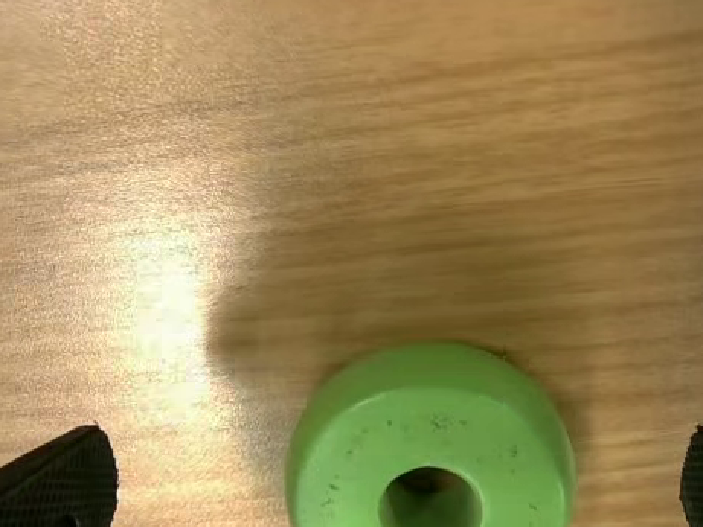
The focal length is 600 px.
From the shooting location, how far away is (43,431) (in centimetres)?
13.2

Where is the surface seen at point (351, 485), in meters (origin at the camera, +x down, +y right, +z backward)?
(0.038, 0.000, -0.104)

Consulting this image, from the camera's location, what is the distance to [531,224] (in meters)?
0.109

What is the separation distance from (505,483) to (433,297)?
3.5cm

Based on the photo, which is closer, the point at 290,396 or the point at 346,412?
the point at 346,412

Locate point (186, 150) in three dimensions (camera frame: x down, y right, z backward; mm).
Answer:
(-21, -31, -113)

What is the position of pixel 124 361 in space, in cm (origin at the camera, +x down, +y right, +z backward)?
(2.0, -4.6, -12.6)

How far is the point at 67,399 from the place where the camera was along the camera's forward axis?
5.11 inches

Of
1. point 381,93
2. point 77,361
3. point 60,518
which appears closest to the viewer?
point 60,518

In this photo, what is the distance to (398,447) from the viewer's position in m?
0.101

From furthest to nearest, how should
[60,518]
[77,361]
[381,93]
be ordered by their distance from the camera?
[77,361] > [381,93] > [60,518]

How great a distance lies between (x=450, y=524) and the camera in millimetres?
109

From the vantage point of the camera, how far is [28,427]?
5.22 inches

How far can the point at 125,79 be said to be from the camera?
111 millimetres

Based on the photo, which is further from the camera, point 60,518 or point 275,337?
point 275,337

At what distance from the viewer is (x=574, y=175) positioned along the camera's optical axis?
0.346 ft

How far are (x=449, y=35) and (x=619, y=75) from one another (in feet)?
0.102

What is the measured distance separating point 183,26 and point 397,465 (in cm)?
8.6

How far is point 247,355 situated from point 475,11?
7.9 centimetres

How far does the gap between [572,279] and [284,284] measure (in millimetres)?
56

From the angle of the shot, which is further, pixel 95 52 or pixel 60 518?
pixel 95 52

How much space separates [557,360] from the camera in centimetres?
11.5

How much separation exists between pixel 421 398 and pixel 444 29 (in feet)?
0.210
